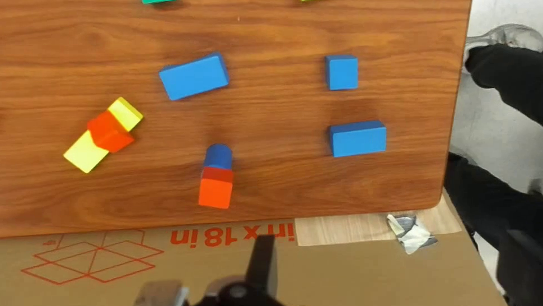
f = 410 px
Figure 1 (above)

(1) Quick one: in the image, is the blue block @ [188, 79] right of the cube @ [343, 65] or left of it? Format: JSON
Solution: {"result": "left"}
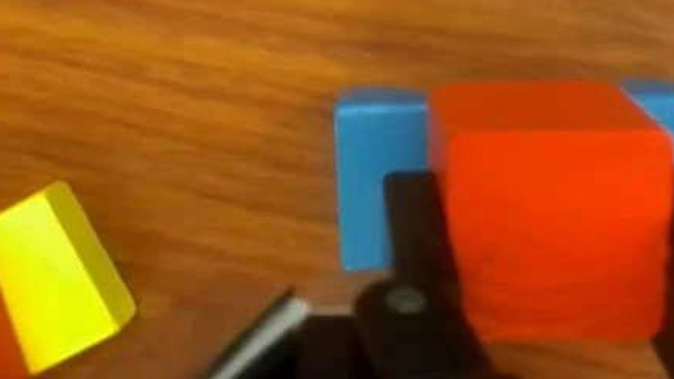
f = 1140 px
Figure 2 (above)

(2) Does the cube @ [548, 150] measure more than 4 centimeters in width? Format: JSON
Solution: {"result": false}
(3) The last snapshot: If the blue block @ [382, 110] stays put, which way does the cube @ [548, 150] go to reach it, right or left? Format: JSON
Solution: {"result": "left"}
